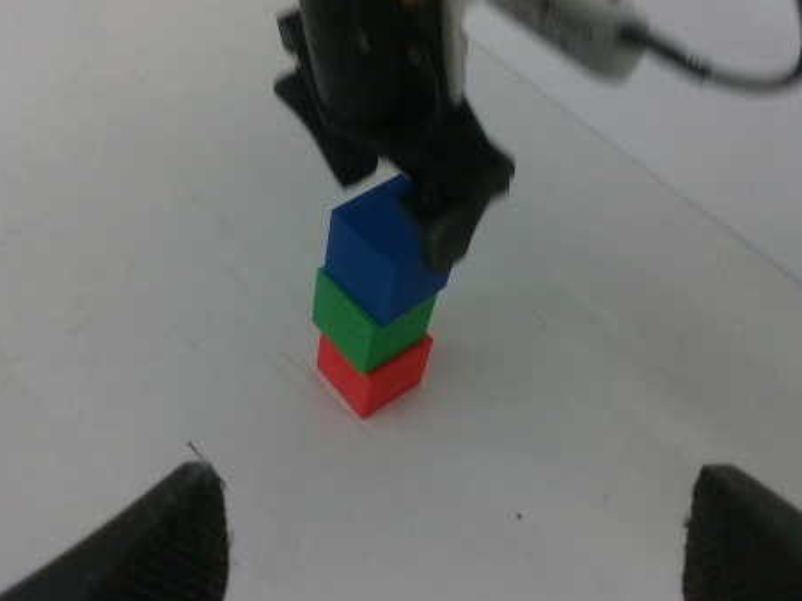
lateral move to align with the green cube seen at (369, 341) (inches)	left by 1.3
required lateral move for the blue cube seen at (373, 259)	left
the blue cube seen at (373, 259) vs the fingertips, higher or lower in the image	higher
